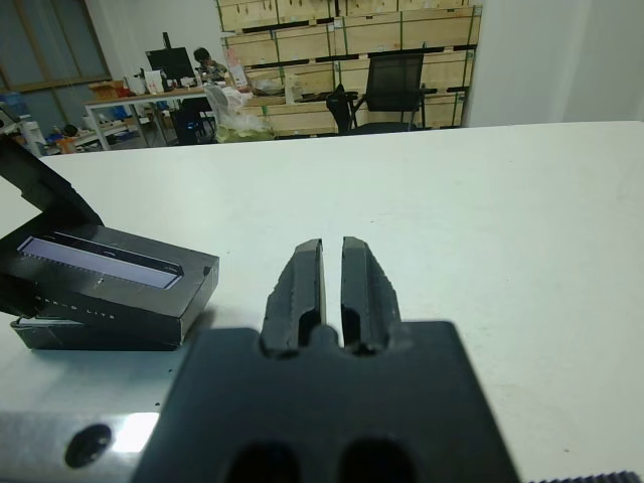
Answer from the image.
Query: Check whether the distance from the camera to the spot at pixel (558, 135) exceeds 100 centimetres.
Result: no
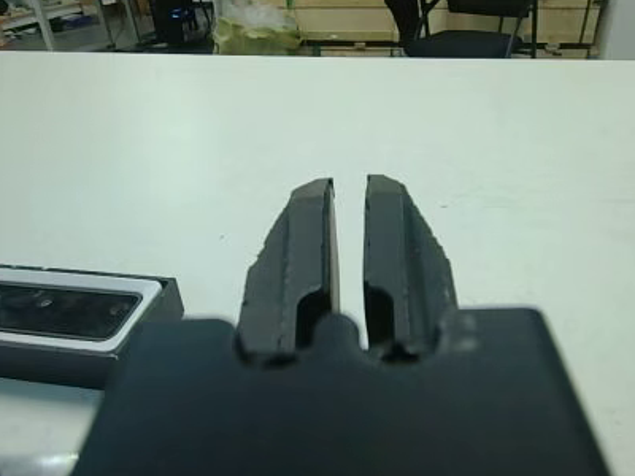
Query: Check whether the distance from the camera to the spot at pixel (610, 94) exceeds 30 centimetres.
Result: yes
